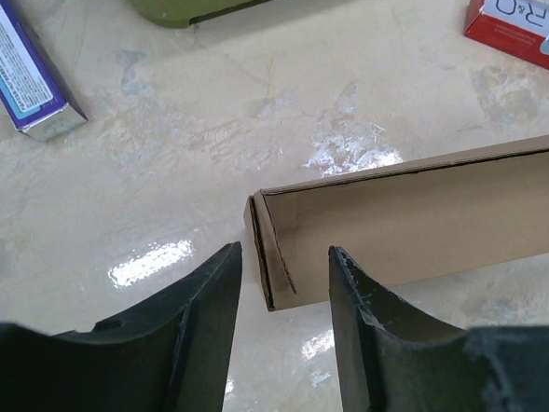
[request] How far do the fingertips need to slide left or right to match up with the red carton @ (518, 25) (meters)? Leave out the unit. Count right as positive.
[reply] 0.259
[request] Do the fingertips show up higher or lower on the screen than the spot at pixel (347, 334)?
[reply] higher
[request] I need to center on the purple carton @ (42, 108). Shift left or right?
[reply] left
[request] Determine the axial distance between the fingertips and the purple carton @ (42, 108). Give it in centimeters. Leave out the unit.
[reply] 19.7
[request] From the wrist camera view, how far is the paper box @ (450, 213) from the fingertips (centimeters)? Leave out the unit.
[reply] 10.9
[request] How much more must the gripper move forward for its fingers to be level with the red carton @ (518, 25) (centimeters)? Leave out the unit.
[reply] 33.7
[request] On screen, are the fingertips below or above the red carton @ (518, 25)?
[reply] below
